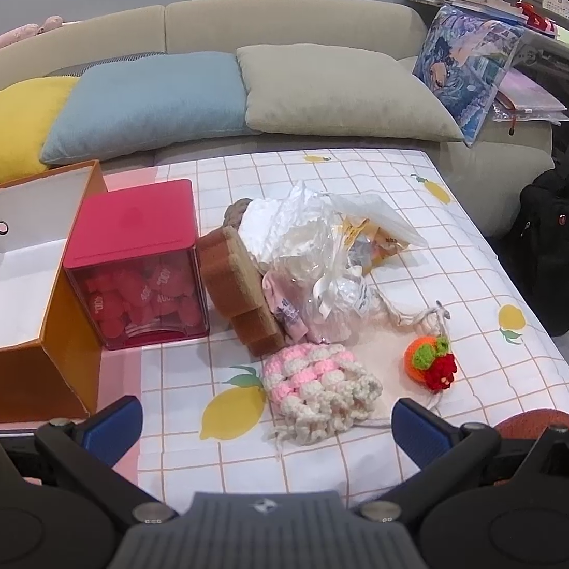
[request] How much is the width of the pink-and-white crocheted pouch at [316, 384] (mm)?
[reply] about 90 mm
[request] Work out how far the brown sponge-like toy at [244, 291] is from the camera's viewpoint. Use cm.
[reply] about 29.9 cm
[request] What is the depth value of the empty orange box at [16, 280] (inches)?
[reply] about 17.8 in
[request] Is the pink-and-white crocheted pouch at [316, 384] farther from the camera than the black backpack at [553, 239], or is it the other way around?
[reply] the black backpack
